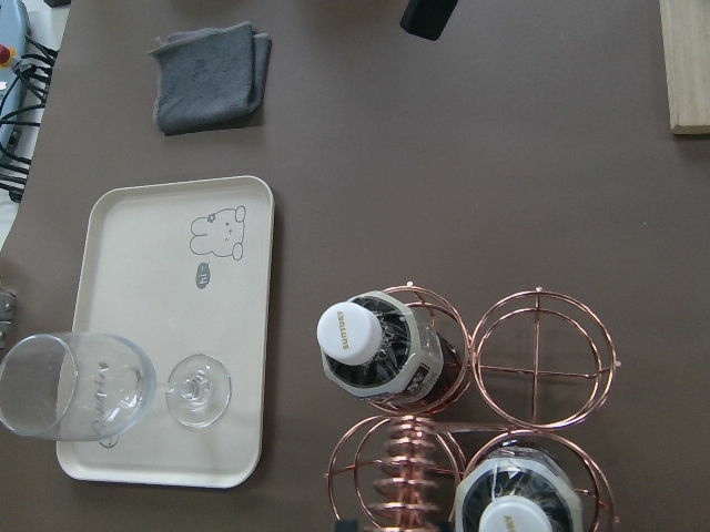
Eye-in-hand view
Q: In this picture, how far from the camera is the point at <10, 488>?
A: It's 54.4 centimeters away.
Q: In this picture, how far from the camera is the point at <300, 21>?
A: It's 60.1 centimeters away.
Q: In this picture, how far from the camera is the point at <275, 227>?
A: It's 54.2 centimeters away.
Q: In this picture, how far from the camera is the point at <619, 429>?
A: It's 41.9 centimeters away.
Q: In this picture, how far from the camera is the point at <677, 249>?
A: It's 44.1 centimeters away.
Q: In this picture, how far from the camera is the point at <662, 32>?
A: It's 48.9 centimeters away.
